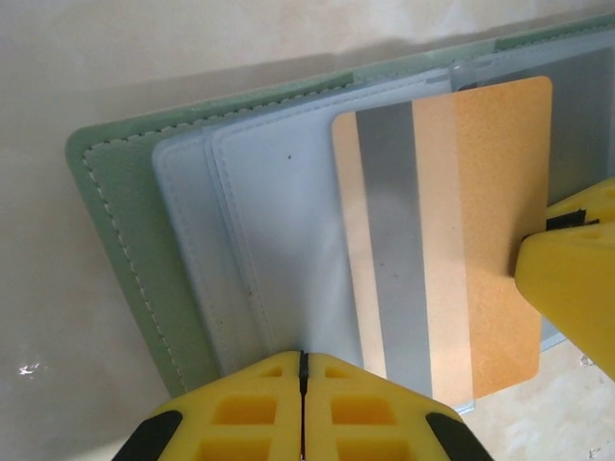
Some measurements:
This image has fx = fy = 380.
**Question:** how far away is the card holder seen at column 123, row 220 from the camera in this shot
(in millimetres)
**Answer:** Around 73 millimetres.

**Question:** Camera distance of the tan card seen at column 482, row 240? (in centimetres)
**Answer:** The camera is 9.7 centimetres from the tan card seen at column 482, row 240.

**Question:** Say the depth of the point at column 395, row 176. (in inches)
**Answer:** Around 3.4 inches.

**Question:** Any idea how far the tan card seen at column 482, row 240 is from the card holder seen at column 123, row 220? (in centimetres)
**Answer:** I get 8.4 centimetres.

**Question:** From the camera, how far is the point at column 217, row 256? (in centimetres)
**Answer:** That's 7.8 centimetres.

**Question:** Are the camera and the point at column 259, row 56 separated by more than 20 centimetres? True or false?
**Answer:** false

